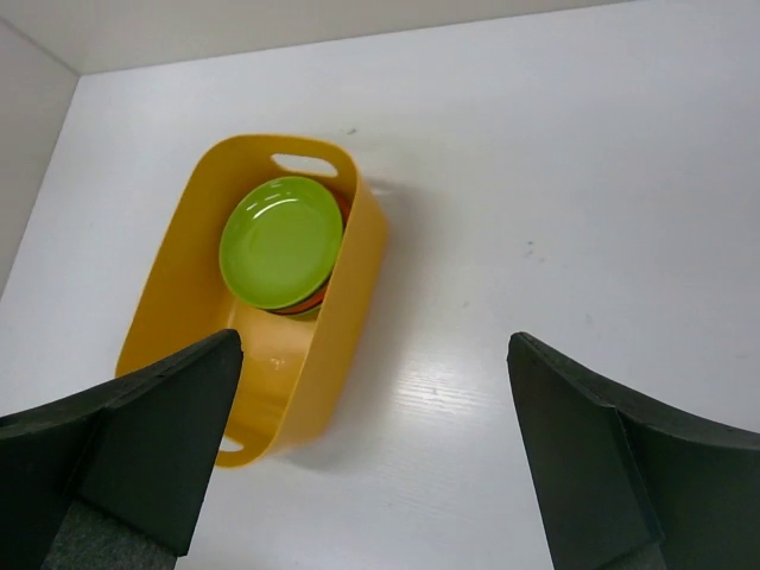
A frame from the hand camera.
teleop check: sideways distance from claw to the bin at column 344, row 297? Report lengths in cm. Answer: left: 3.8 centimeters
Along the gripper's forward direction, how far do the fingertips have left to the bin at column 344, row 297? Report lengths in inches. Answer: approx. 7.4 inches
